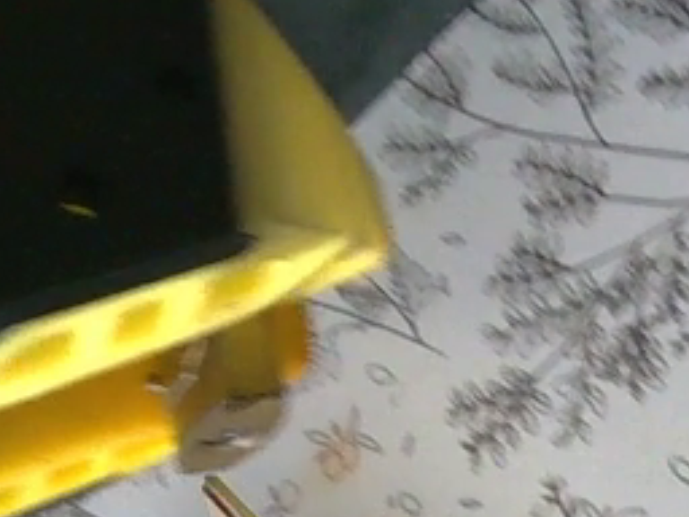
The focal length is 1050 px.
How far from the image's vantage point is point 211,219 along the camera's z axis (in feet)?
0.34

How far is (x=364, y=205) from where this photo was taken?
0.13 metres

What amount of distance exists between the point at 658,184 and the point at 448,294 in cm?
4.2

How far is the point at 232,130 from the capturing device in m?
0.11

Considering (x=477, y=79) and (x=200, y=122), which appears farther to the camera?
(x=477, y=79)

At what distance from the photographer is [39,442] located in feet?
0.45

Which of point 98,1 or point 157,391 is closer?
point 98,1

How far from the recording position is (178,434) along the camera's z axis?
14.0 centimetres

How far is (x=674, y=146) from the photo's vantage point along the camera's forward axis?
0.510 ft

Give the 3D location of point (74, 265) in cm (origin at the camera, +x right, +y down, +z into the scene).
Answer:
(-2.5, 0.1, 9.6)

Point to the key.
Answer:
[238, 510]

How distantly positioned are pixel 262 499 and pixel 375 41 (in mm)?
89

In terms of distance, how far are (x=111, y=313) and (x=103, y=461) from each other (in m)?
0.05

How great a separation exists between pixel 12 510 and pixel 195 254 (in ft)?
0.19

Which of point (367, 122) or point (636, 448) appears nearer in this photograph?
point (636, 448)

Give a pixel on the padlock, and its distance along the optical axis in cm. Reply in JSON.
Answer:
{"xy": [238, 407], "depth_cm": 13.3}

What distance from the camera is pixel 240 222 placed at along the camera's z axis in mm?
107

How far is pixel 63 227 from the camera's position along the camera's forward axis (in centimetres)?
9.8

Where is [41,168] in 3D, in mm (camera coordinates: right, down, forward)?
(-29, -9, 100)
